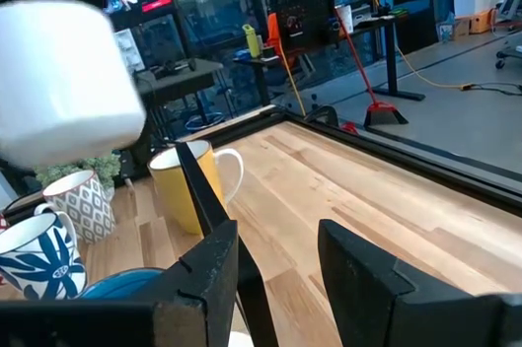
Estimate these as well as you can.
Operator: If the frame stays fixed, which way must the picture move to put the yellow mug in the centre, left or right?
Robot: right
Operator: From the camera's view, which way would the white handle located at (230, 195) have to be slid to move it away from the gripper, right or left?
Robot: left
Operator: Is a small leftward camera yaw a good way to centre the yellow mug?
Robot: yes
